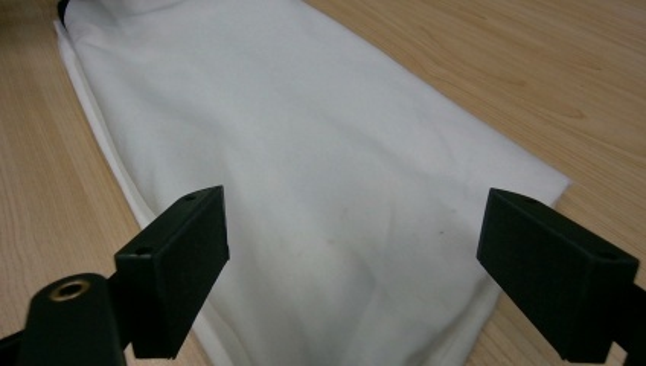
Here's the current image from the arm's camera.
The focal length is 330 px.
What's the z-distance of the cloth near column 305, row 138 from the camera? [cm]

Approximately 19.4 cm.

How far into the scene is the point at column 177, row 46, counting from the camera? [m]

Looks like 0.245 m.

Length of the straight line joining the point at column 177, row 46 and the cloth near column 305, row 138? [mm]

Looks like 134 mm.

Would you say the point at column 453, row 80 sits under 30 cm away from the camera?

Yes.

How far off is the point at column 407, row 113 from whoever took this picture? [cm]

It's about 20.4 cm away.

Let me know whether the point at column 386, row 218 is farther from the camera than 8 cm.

Yes.

